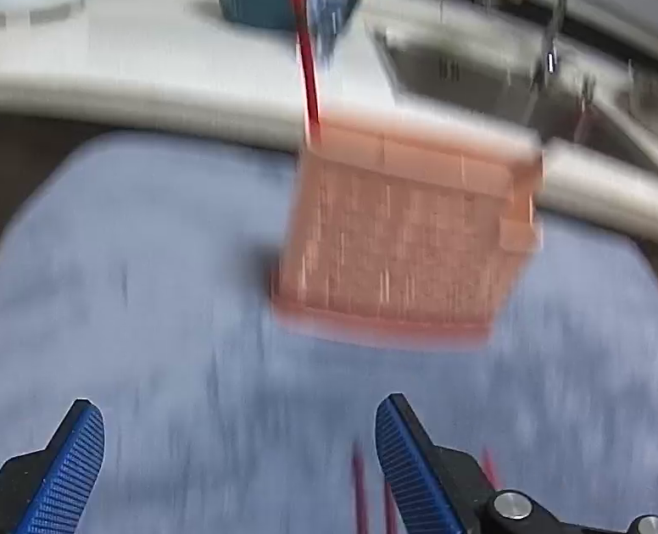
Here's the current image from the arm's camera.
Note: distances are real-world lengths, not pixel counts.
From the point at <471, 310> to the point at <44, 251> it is 13.7 inches.
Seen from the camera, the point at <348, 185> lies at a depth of 12.6 inches.
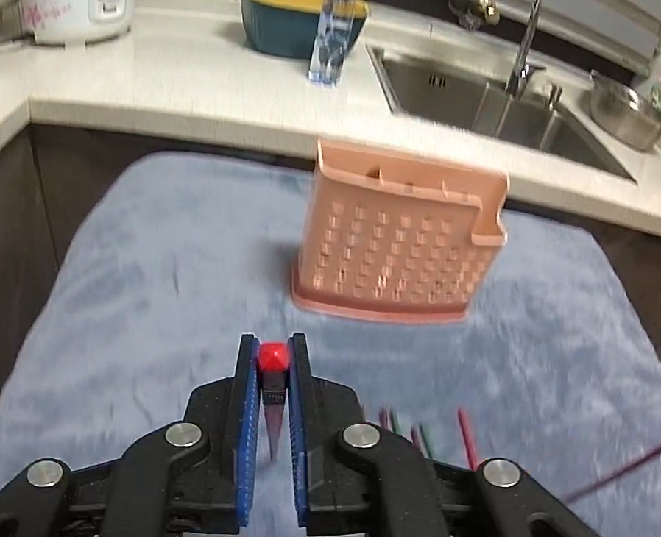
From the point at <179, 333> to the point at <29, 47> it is 28.4 inches.
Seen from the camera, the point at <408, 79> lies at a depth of 40.5 inches.
